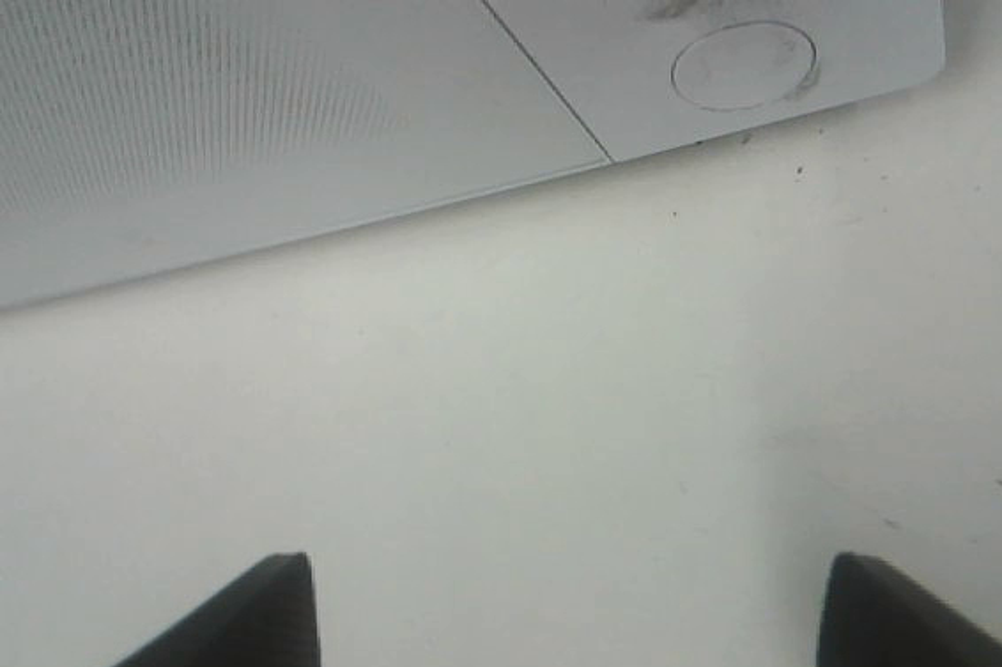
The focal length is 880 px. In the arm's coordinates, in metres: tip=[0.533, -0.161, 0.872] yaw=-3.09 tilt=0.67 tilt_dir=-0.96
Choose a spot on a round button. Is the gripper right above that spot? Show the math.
Round button: pixel (744, 66)
Where the gripper would land: (744, 589)
Error right in the picture ~ 0.012 m
Error up in the picture ~ 0.133 m
Picture right, in the arm's axes = (cos(yaw), sin(yaw)) = (cos(-3.09), sin(-3.09)) = (-0.999, -0.052)
Picture up, in the arm's axes = (-sin(yaw), cos(yaw)) = (0.052, -0.999)
Move = error right * picture right + error up * picture up = 0.012 * (-0.999, -0.052) + 0.133 * (0.052, -0.999) = (-0.005, -0.133) m
Goal = tip + move = (0.533, -0.161) + (-0.005, -0.133) = (0.528, -0.294) m
Distance to move = sqrt((-0.005)**2 + (-0.133)**2) = 0.133 m
Lined up (within 0.02 m)? 0.133 >= 0.02, so no
